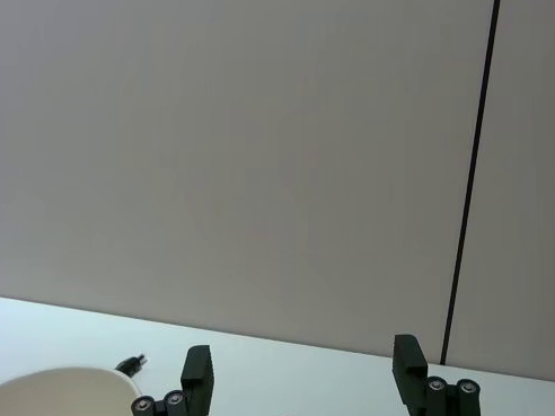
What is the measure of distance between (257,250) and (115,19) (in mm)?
241

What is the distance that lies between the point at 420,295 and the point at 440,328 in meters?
0.04

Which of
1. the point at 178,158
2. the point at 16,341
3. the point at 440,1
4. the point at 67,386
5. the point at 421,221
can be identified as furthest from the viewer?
the point at 16,341

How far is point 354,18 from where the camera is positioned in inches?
13.39

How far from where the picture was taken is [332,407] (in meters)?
0.38

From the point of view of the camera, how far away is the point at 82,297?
51.0 centimetres

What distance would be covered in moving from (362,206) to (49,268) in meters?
0.36

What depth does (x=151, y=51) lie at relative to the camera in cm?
39.5

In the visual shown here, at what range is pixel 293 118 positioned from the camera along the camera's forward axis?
1.242ft

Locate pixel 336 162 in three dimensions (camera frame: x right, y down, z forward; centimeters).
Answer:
(5.1, -3.8, 38.0)

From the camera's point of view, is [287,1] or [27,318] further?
[27,318]

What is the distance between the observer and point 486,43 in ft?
1.05

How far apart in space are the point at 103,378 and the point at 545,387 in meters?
0.38

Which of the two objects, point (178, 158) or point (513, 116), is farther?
point (178, 158)

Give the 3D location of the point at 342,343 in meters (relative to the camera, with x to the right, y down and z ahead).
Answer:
(0.065, 0.136, 0.438)

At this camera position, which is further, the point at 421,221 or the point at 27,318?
the point at 27,318

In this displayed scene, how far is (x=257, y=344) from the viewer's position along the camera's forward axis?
44.9 cm

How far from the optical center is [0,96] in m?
0.45

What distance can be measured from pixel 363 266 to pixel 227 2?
0.25 m

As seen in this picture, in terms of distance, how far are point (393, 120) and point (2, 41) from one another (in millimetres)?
370

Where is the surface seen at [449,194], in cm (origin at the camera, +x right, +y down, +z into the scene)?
(14.2, -1.1, 36.2)

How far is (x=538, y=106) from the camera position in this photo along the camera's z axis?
323 millimetres

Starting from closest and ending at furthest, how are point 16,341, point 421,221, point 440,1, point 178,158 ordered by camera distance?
point 440,1 → point 421,221 → point 178,158 → point 16,341
